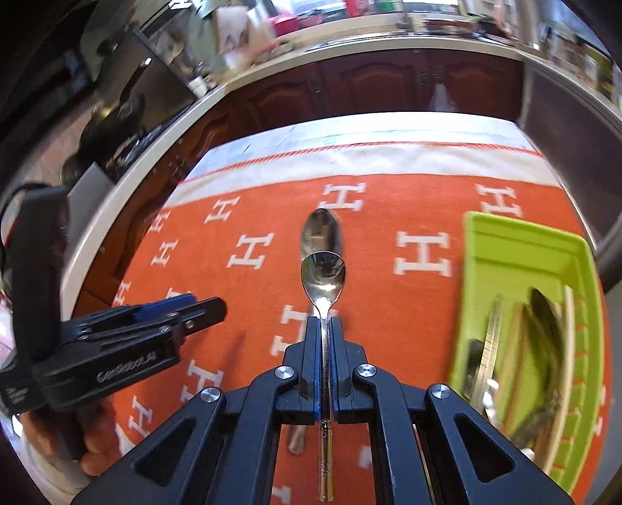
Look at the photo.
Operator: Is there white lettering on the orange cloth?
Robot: Yes, white letter H shapes.
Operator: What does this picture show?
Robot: A black gripper holds a metal spoon above a table with an orange H-patterned cloth and a green tray of utensils, while a hand holds another black gripper device at the left of a kitchen.
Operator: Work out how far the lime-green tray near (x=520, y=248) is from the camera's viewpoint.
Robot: about 141 mm
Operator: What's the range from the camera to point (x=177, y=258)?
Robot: about 289 mm
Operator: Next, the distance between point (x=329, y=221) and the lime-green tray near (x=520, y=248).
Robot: about 166 mm
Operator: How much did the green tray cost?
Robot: Can't tell from the photo.
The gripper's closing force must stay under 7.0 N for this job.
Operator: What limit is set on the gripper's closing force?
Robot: 7.0 N
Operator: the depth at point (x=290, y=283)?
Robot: about 214 mm
